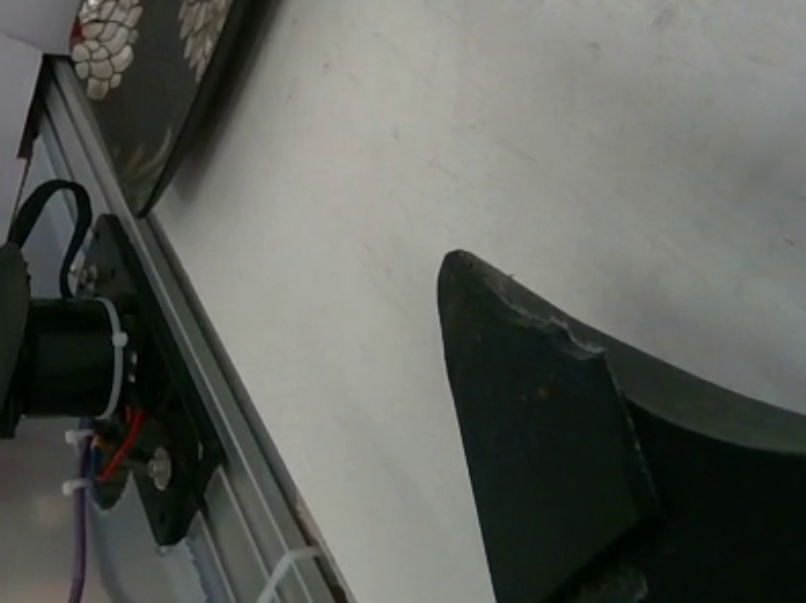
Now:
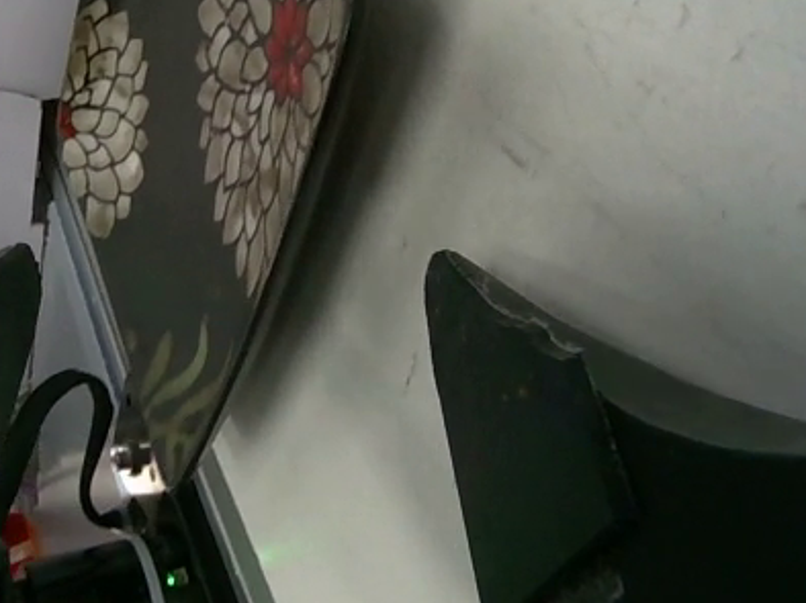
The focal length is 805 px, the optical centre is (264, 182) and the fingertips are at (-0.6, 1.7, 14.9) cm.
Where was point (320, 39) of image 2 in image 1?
out of view
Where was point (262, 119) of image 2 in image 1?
out of view
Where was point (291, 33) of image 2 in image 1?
out of view
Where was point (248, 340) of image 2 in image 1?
[190, 112]
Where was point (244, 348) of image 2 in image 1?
[187, 120]
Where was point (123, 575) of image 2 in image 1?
[94, 315]
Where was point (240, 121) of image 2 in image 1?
out of view
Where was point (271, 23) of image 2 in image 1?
out of view
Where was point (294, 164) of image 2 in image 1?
out of view
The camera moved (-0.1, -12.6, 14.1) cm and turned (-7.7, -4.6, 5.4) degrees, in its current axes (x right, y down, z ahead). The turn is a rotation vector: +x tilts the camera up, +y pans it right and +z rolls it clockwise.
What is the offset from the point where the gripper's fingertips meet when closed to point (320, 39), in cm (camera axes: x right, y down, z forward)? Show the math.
Same point in image 1: out of view, so can't triangulate
Estimated depth ≈ 18.8 cm
Right of the camera = (x - centre x) * depth / focal length = (320 - 264) * 18.8 / 805 = 1.3 cm
Down from the camera = (y - centre y) * depth / focal length = (39 - 182) * 18.8 / 805 = -3.3 cm
From the fingertips = (right, down, depth) - fingertips = (1.3, -3.3, 18.8) - (-0.6, 1.7, 14.9) = (1.9, -5.0, 3.9) cm
Is that point where the fingertips would close? no
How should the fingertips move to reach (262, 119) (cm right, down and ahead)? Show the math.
Same point in image 1: out of view, so can't triangulate
Estimated depth ≈ 22.3 cm
Right of the camera = (x - centre x) * depth / focal length = (262 - 264) * 22.3 / 805 = -0.1 cm
Down from the camera = (y - centre y) * depth / focal length = (119 - 182) * 22.3 / 805 = -1.7 cm
From the fingertips = (right, down, depth) - fingertips = (-0.1, -1.7, 22.3) - (-0.6, 1.7, 14.9) = (0.5, -3.4, 7.4) cm
Is that point where the fingertips would close? no
